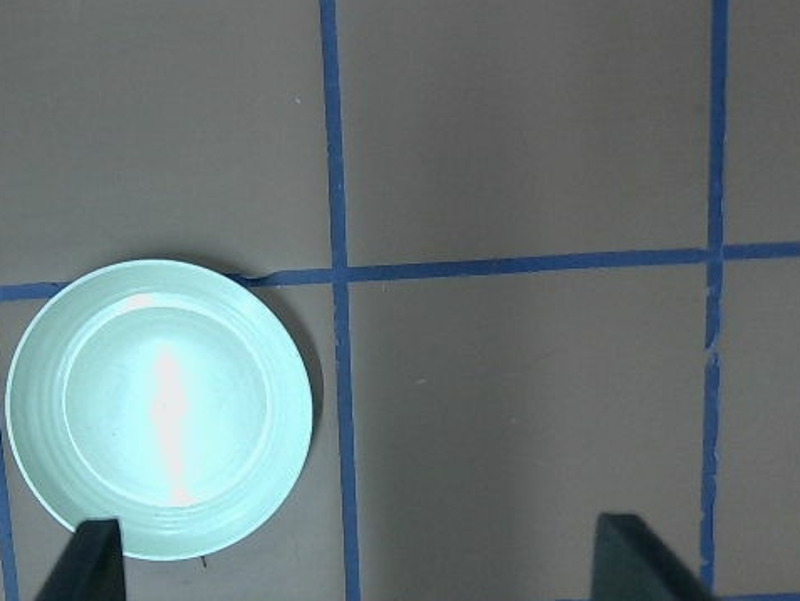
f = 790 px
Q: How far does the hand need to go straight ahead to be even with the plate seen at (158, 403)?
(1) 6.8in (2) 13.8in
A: 2
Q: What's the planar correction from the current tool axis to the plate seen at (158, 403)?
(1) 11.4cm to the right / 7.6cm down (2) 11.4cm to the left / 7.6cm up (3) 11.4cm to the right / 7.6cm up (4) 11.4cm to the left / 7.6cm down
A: 4
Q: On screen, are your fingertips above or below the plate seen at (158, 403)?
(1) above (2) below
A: 2
